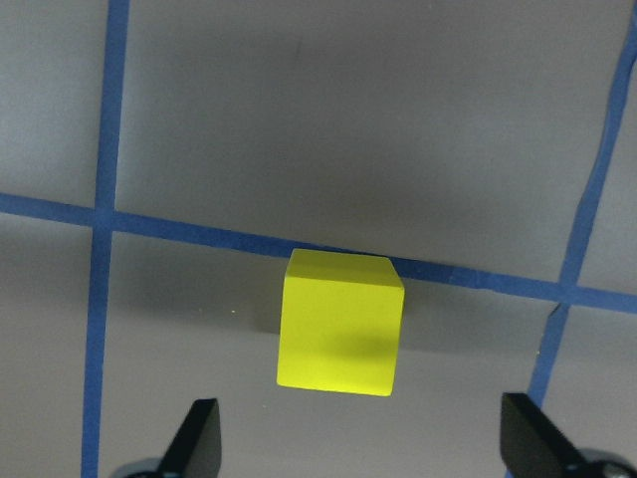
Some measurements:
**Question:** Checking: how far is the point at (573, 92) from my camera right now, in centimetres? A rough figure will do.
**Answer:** 22 centimetres

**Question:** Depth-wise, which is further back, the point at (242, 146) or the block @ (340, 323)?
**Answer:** The point at (242, 146)

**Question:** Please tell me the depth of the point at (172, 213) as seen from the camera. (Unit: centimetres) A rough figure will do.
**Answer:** 23 centimetres

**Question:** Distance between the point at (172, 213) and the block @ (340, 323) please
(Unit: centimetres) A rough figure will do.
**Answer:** 11 centimetres

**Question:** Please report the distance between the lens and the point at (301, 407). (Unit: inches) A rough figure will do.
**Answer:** 10 inches

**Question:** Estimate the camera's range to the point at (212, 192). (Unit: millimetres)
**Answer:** 230 millimetres

